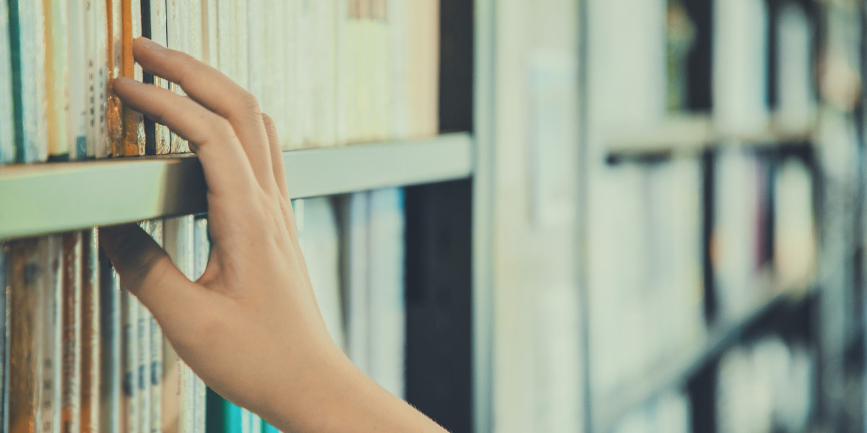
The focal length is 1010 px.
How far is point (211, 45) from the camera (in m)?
1.16
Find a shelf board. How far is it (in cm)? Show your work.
Location: (699, 137)
Opposite edges: (610, 142), (812, 131)
Size in the image = √((812 − 610)² + (142 − 131)²) = 202 px
Physical size ≈ 45.0 cm
Depth = focal length × physical size ÷ size in the image = 1010 × 45.0 ÷ 202 = 225.0 cm
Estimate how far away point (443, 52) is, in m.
1.50
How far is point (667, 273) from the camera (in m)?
2.37
